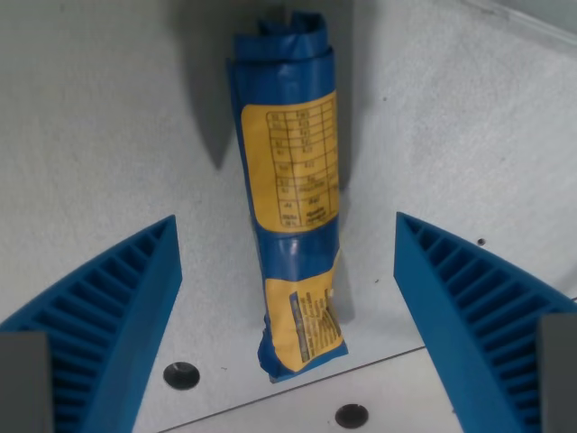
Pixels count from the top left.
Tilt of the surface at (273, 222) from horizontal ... 33 deg
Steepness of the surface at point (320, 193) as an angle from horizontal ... 27 deg
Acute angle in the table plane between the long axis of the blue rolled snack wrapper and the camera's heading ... 2 deg
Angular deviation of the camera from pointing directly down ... 27 deg
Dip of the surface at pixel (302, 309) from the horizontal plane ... 3 deg
